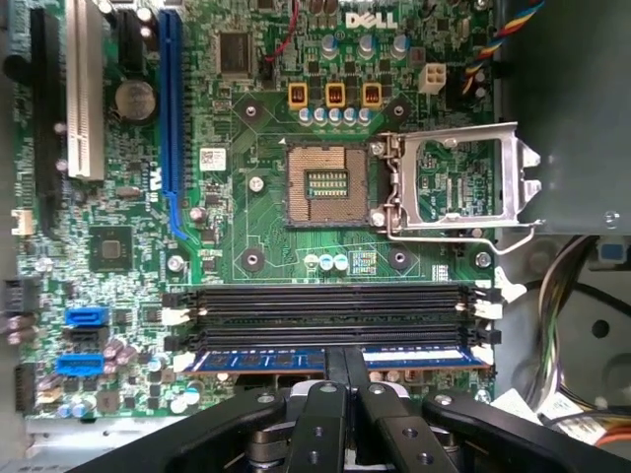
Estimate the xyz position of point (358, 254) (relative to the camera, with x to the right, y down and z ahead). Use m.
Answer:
(0.022, 0.007, 0.199)

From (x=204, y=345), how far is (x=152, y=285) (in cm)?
4.1

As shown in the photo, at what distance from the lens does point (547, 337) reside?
198mm

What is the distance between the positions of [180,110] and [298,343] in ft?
0.42

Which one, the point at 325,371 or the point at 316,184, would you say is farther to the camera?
the point at 316,184

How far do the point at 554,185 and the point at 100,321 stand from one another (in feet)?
0.72

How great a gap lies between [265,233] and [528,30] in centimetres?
15.8

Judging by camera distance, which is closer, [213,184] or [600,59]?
[600,59]

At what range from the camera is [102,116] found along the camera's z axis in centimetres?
19.4

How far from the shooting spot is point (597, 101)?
14.0 cm

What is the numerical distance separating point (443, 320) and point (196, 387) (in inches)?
5.12

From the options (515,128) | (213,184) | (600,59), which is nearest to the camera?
(600,59)

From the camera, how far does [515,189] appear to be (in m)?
0.18

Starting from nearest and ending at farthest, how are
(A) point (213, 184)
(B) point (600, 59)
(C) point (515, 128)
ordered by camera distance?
(B) point (600, 59), (C) point (515, 128), (A) point (213, 184)

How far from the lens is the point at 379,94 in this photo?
0.632 feet

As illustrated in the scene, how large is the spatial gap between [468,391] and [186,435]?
0.16 meters

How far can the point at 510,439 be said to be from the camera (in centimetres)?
8.9

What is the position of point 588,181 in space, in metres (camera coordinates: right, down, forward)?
(0.102, -0.022, 0.145)

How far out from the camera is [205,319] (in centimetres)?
19.2

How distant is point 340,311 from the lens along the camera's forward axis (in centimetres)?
19.5

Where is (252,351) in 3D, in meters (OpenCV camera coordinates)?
(-0.031, 0.054, 0.191)

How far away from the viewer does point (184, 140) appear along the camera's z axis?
19.7cm

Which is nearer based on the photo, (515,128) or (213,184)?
(515,128)
